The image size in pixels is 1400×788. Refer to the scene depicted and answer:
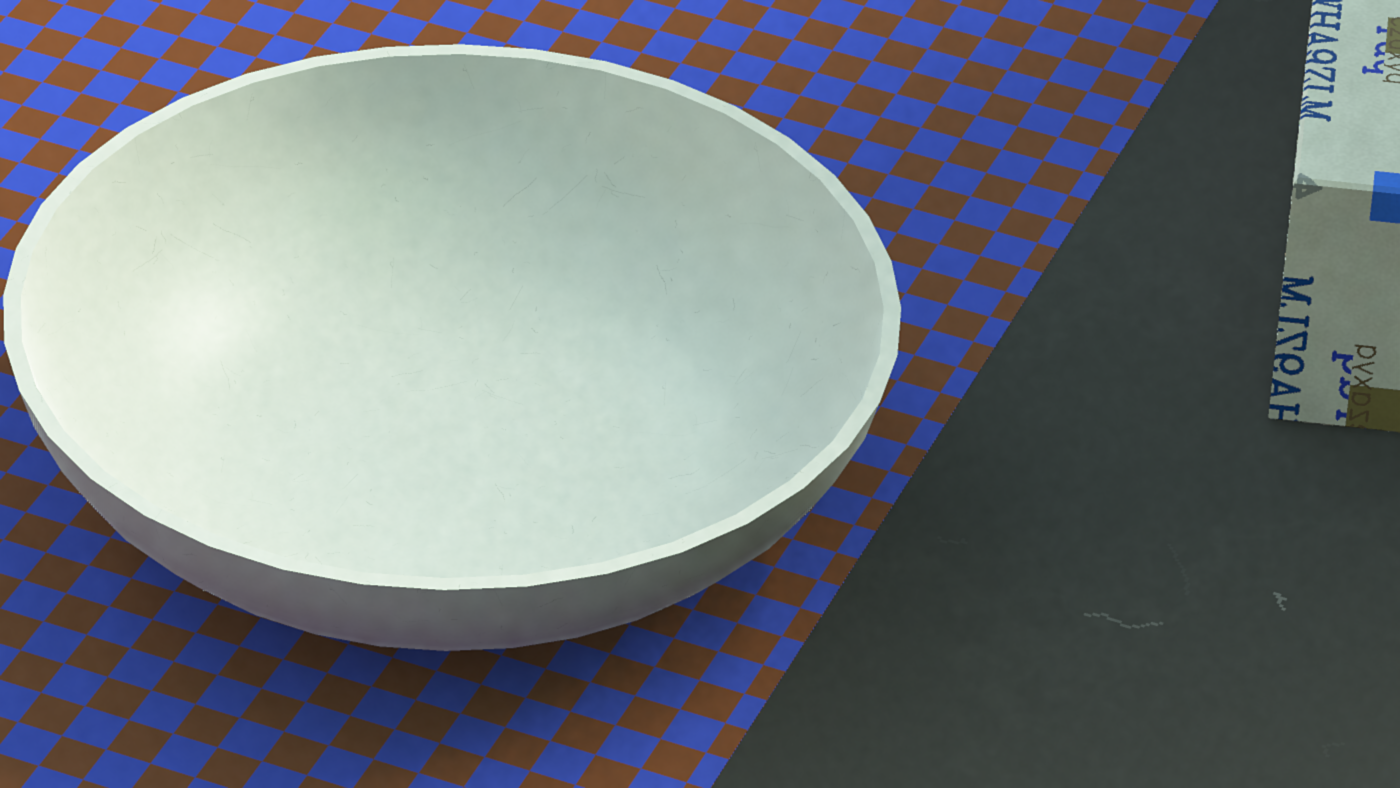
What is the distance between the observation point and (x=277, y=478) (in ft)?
3.60

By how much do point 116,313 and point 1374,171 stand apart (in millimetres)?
224

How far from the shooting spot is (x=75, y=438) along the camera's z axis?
1072 mm

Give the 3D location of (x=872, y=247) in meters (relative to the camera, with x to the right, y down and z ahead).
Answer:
(0.030, -0.026, 1.093)

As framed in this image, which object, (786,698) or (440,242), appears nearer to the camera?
(786,698)

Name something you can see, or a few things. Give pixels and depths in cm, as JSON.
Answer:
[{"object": "bowl", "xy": [451, 341], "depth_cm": 112.9}]

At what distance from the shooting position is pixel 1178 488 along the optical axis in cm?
110.9

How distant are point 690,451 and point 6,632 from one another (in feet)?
0.42

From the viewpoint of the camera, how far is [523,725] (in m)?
1.05

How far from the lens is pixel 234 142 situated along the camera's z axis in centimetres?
112.8

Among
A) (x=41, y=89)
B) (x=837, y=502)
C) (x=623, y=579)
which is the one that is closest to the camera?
(x=623, y=579)

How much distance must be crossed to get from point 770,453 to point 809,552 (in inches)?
0.73

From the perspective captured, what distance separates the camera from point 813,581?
3.560 feet

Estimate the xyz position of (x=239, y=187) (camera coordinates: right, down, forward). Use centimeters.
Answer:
(-8.4, -3.7, 112.9)

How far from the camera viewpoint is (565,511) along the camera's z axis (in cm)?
109.2

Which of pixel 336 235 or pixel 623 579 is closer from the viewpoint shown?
pixel 623 579

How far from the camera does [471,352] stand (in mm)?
1127

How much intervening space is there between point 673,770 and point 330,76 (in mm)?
162
